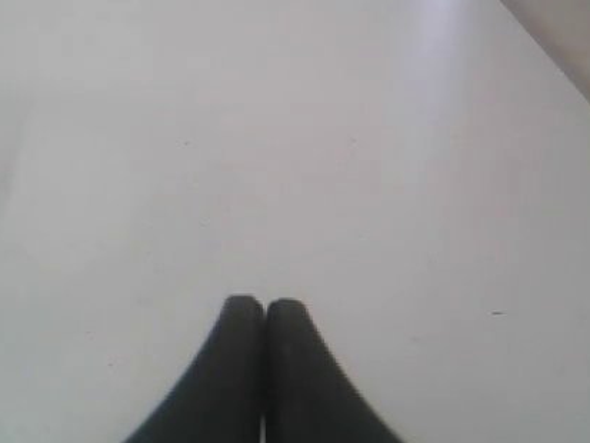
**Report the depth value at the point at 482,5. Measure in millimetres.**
568 mm

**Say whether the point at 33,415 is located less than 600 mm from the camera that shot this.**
yep

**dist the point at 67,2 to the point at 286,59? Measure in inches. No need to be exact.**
8 in

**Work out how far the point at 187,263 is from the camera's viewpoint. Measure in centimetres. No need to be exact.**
34 cm

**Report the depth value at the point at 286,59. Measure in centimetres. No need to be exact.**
50 cm

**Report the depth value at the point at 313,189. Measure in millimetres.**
386 mm

